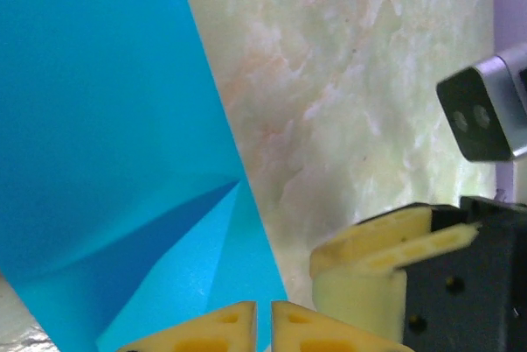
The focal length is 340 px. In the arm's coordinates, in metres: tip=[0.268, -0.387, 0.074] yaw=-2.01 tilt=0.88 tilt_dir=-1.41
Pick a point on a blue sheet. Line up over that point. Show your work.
Blue sheet: at (121, 223)
Going straight down, the gripper lands at: (159, 254)
Offset right in the image: about -0.016 m
Offset up in the image: about 0.015 m
Image right, in the arm's axes = (cos(yaw), sin(yaw)) = (cos(-2.01), sin(-2.01)) = (-0.425, -0.905)
Image up, in the arm's axes = (-sin(yaw), cos(yaw)) = (0.905, -0.425)
Move = offset right * image right + offset up * image up = -0.016 * (-0.425, -0.905) + 0.015 * (0.905, -0.425) = (0.020, 0.008) m
New position = tip + move = (0.268, -0.387) + (0.020, 0.008) = (0.288, -0.379) m
Distance to move = sqrt(0.020^2 + 0.008^2) = 0.022 m
Lined up before moving (within 0.02 m)? 0.022 >= 0.02, so no
